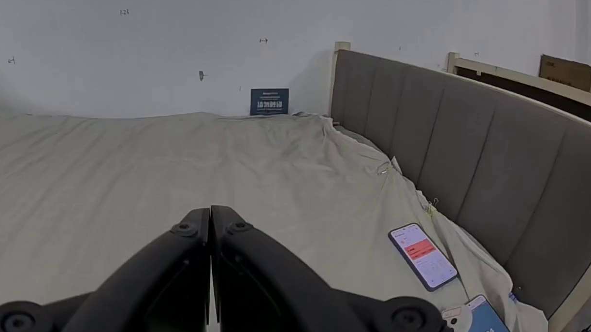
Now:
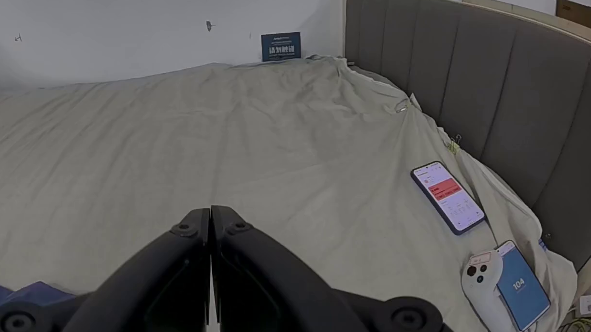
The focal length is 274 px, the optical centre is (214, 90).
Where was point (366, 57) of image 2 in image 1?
[351, 118]
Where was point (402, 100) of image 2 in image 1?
[383, 163]
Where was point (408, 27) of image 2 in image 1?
[394, 93]
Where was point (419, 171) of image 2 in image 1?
[396, 232]
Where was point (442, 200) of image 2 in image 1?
[417, 260]
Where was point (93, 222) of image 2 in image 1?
[79, 262]
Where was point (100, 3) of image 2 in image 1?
[97, 40]
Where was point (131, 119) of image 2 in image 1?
[119, 161]
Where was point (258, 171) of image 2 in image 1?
hidden
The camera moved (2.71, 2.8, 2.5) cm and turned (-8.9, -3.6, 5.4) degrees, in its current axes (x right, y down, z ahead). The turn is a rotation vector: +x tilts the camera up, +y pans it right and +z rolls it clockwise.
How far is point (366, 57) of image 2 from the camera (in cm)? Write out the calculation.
Same point in image 1: (351, 118)
Lens distortion: too large to triangulate
Depth by eye ≈ 87.7 cm
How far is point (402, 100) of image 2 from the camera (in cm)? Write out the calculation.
Same point in image 1: (383, 163)
Lens distortion: too large to triangulate
Depth by eye ≈ 61.5 cm
